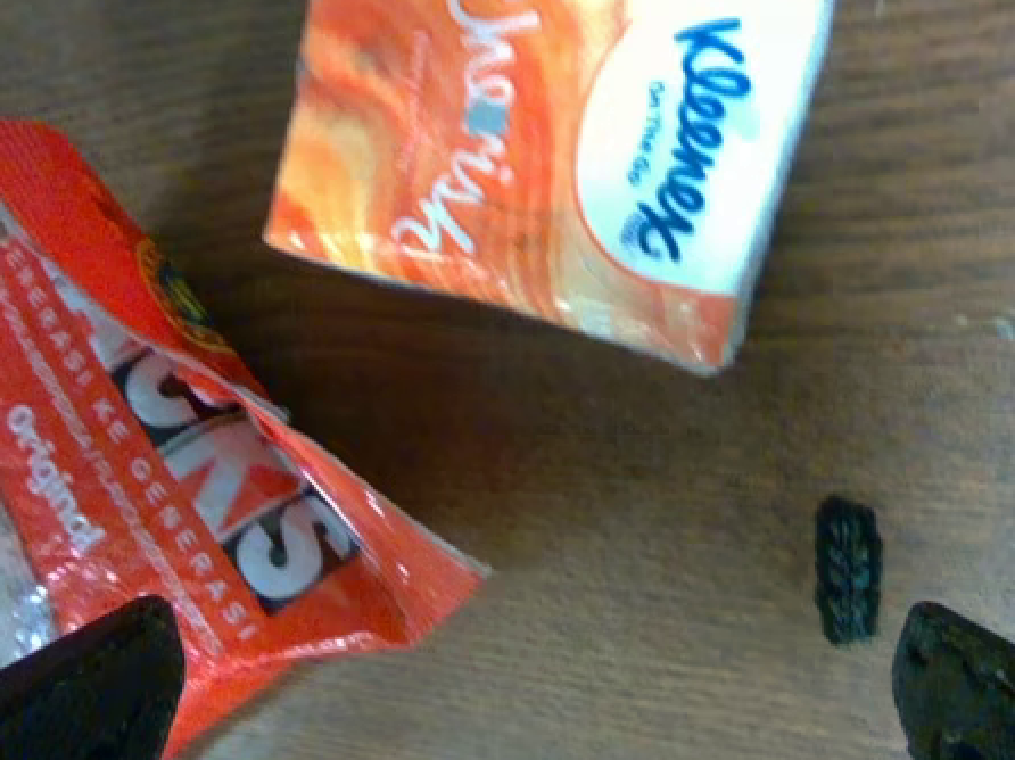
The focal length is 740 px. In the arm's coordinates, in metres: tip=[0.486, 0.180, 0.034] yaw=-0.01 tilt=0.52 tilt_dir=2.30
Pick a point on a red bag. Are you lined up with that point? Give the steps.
Red bag: pixel (110, 476)
Going straight down, the gripper lands at: (614, 554)
Error right in the picture ≈ -0.080 m
Error up in the picture ≈ 0.014 m
Picture right, in the arm's axes = (cos(yaw), sin(yaw)) = (cos(-0.01), sin(-0.01)) = (1.000, -0.010)
Picture up, in the arm's axes = (-sin(yaw), cos(yaw)) = (0.010, 1.000)
Move = error right · picture right + error up · picture up = -0.080 · (1.000, -0.010) + 0.014 · (0.010, 1.000) = (-0.080, 0.015) m
New position = tip + move = (0.486, 0.180) + (-0.080, 0.015) = (0.406, 0.195) m
Distance to move = √((-0.080)² + 0.015²) = 0.081 m
Lined up (within 0.02 m)? 0.081 ≥ 0.02, so no
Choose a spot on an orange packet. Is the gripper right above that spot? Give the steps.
Orange packet: pixel (549, 108)
Going straight down, the gripper lands at: (614, 554)
Error right in the picture ≈ -0.002 m
Error up in the picture ≈ 0.070 m
Picture right, in the arm's axes = (cos(yaw), sin(yaw)) = (cos(-0.01), sin(-0.01)) = (1.000, -0.010)
Picture up, in the arm's axes = (-sin(yaw), cos(yaw)) = (0.010, 1.000)
Move = error right · picture right + error up · picture up = -0.002 · (1.000, -0.010) + 0.070 · (0.010, 1.000) = (-0.001, 0.070) m
New position = tip + move = (0.486, 0.180) + (-0.001, 0.070) = (0.485, 0.250) m
Distance to move = √((-0.001)² + 0.070²) = 0.070 m
Lined up (within 0.02 m)? 0.070 ≥ 0.02, so no
